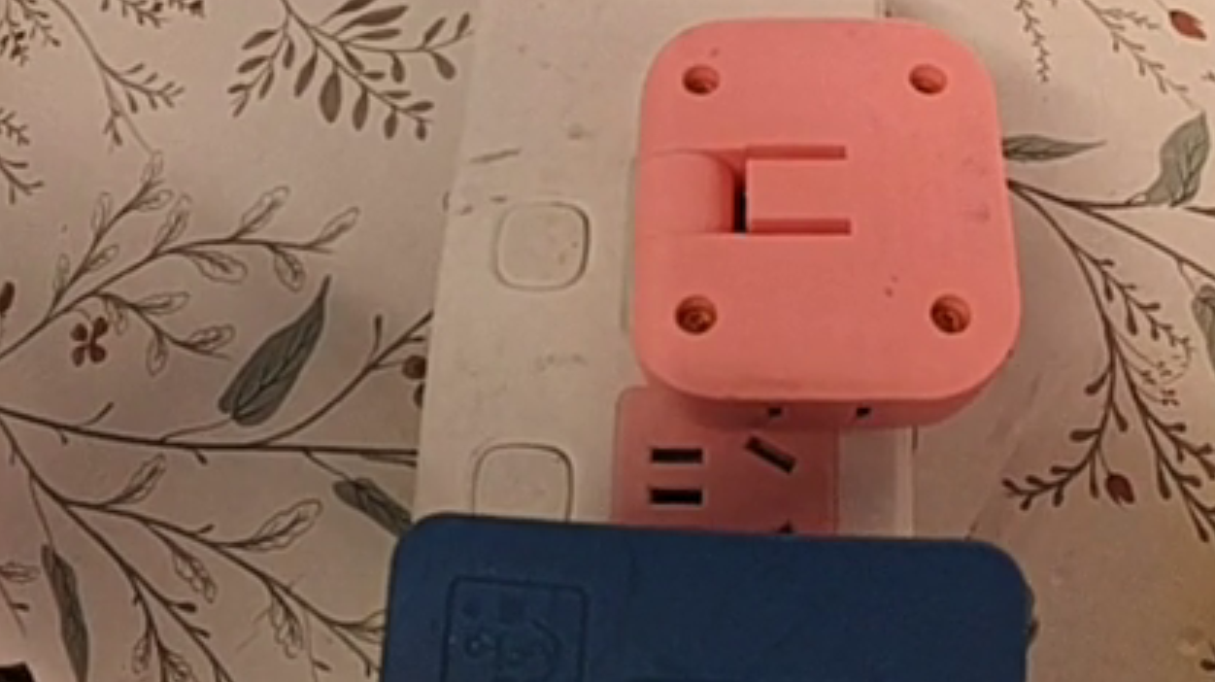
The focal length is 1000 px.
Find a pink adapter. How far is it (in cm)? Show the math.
Location: (823, 260)
Endpoints: (636, 224), (1009, 224)
Apparent size = 1009 - 636 = 373 px
Actual size ≈ 5.5 cm
Depth = focal length * actual size / apparent size = 1000 * 5.5 / 373 = 14.7 cm
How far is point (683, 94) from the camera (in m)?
0.151
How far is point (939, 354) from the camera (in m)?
0.134
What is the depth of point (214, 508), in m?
0.184
